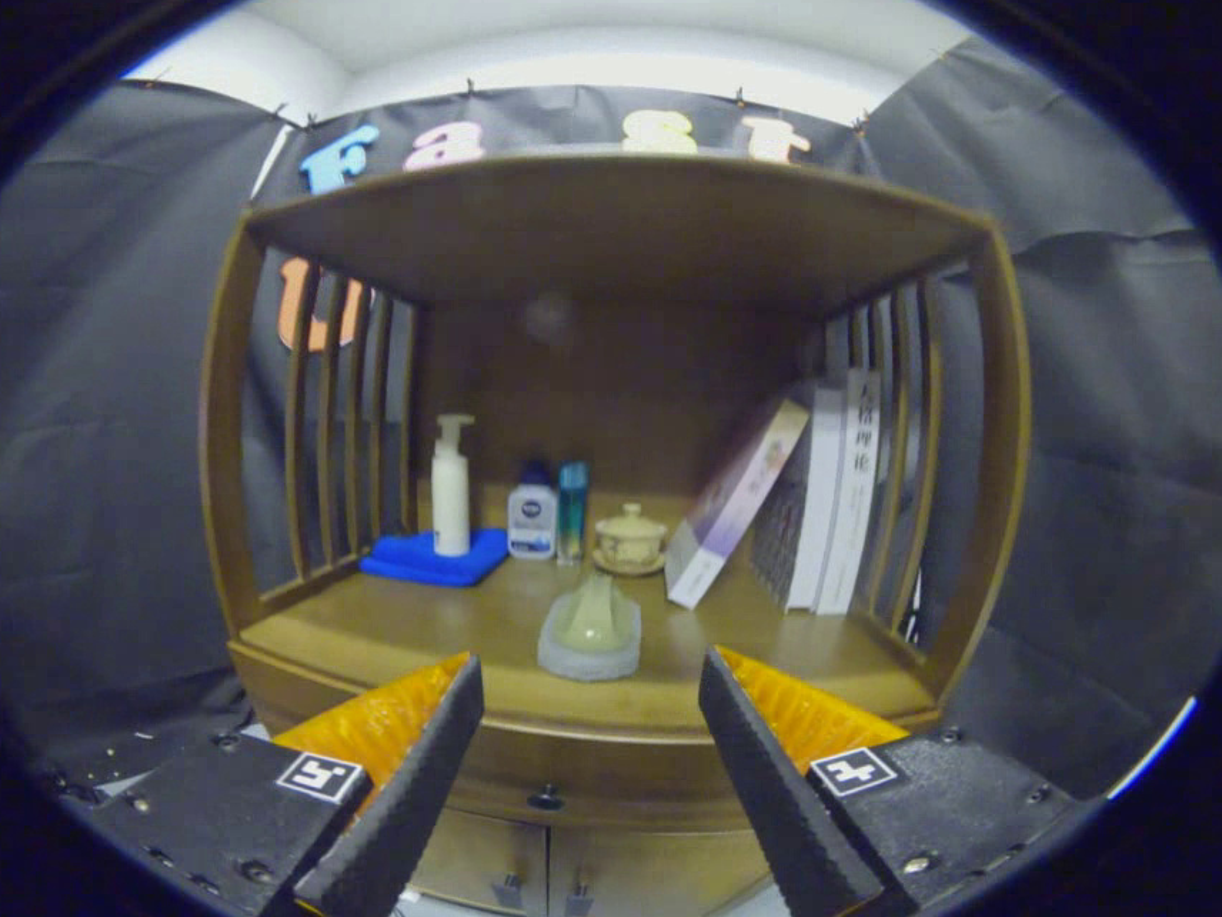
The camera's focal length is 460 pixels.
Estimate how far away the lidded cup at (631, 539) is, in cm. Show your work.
Actual size ~ 7.9 cm
Edges: (596, 534), (665, 545)
Size in pixels = sqrt((665 - 596)**2 + (545 - 534)**2) = 70 px
Distance = focal length * actual size / size in pixels = 460 * 7.9 / 70 = 51.9 cm
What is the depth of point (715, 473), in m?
0.52
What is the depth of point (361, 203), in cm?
24.9
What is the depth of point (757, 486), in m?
0.39
